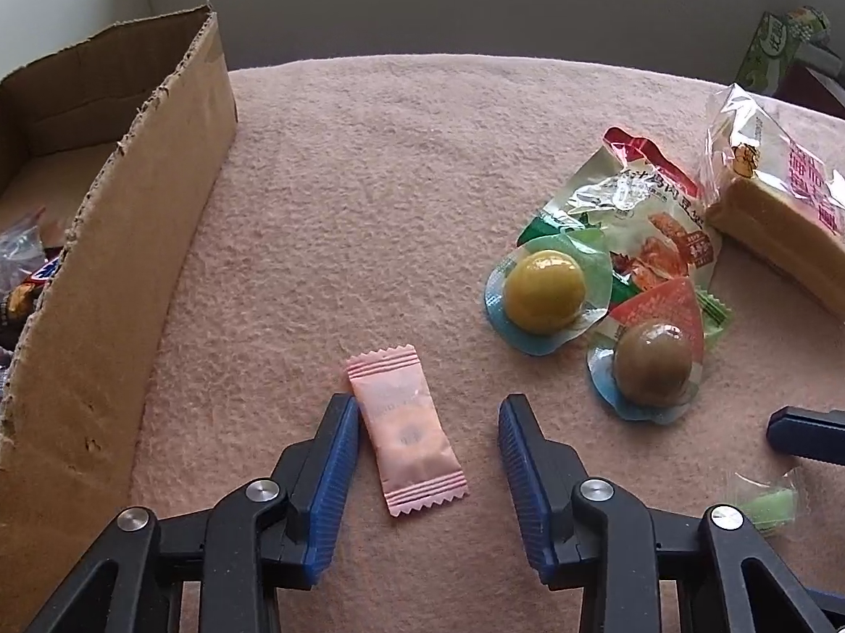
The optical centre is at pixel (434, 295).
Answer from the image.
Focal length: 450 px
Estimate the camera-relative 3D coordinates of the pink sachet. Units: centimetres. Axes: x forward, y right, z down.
(11.6, -0.6, 3.7)
